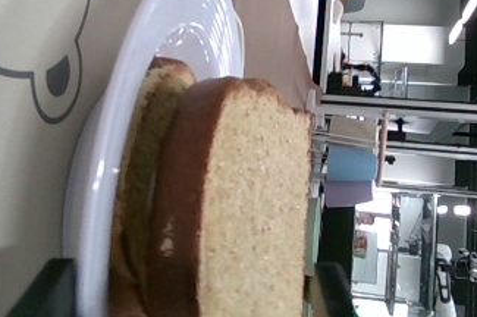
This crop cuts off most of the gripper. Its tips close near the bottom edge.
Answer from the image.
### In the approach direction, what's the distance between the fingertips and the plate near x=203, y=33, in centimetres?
13

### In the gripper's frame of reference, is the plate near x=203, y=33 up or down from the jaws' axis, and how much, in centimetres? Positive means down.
-8

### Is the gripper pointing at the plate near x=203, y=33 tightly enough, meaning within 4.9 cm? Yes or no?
no

